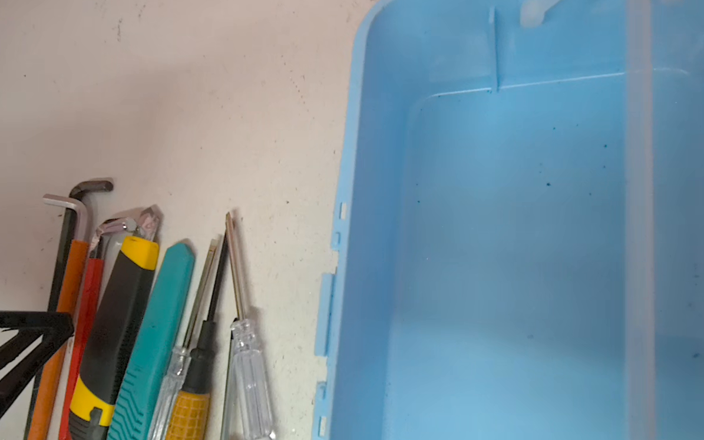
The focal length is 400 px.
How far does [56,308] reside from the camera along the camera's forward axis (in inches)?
12.04

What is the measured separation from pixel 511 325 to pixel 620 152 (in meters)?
0.093

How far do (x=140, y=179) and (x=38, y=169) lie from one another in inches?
5.42

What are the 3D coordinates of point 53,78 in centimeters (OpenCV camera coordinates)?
(-29.2, -12.9, 39.3)

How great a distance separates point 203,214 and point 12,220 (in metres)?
0.230

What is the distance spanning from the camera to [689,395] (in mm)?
164

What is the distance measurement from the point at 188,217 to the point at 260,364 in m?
0.119

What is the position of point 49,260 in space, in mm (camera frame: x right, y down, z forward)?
(-264, 33, 337)

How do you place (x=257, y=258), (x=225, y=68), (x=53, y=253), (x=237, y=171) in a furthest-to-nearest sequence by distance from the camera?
(x=53, y=253) > (x=225, y=68) > (x=237, y=171) > (x=257, y=258)

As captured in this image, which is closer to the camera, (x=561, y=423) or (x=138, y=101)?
(x=561, y=423)

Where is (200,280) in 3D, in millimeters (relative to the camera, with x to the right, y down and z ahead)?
(-104, 39, 266)

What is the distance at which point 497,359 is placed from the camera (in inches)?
7.54

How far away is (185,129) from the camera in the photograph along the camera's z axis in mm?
311

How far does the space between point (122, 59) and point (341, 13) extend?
0.691 feet

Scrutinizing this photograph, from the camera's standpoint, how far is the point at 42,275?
0.336 m

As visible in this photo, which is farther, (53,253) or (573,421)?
(53,253)

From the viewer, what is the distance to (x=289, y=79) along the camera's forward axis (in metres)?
0.284

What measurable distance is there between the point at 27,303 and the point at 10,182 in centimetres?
12.3

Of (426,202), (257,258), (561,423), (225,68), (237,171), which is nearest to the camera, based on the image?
(561,423)

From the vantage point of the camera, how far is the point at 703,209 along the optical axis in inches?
7.03

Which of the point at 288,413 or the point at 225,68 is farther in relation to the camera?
the point at 225,68

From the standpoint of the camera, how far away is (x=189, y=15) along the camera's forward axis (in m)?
0.338

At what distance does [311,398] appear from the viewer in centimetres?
22.4
